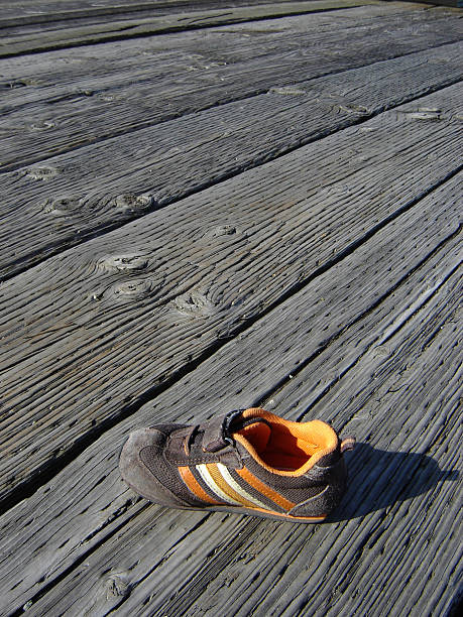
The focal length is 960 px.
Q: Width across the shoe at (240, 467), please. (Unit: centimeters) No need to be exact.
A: 7 cm
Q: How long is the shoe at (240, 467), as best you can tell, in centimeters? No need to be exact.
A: 16 cm
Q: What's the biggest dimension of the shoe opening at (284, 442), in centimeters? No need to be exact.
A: 7 cm
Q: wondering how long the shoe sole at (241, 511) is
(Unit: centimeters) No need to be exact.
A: 14 cm
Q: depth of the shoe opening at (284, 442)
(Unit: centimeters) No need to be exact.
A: 69 cm
